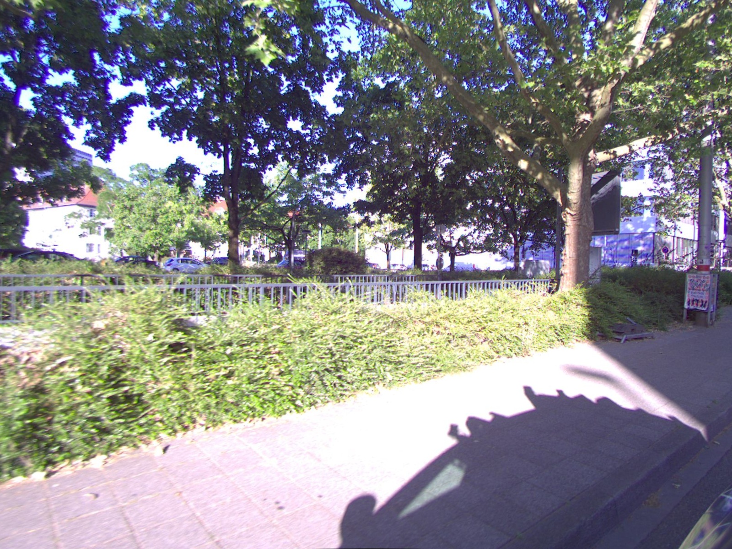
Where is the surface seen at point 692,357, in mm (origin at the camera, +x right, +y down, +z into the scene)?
(5031, 1227, 6957)

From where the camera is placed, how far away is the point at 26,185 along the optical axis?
19.7m

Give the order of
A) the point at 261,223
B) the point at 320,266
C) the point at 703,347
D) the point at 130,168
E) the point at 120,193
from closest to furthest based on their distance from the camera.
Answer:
1. the point at 703,347
2. the point at 320,266
3. the point at 261,223
4. the point at 120,193
5. the point at 130,168

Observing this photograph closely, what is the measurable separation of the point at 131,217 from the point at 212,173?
43146mm

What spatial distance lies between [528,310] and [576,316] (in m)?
1.20

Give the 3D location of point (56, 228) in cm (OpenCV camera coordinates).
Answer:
(-5061, -729, 7471)

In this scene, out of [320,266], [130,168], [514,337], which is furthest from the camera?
[130,168]

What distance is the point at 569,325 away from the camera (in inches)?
300

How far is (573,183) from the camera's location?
353 inches

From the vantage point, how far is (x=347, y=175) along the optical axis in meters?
23.2

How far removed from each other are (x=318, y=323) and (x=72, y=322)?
225 centimetres

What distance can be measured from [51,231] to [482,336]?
86.2 metres

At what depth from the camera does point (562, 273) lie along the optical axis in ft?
33.3

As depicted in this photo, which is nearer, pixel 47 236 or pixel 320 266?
pixel 320 266

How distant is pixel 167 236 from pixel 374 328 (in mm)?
50890

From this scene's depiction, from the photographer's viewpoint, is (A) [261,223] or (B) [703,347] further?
(A) [261,223]

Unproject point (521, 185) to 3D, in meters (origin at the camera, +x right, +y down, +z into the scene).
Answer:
(7.11, -3.89, 20.54)

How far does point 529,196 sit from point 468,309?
62.2ft

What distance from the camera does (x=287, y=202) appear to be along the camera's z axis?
26.3m

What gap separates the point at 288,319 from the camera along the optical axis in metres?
5.25

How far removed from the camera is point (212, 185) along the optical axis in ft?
57.1

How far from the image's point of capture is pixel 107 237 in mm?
71597

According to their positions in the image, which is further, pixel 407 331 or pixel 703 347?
pixel 703 347
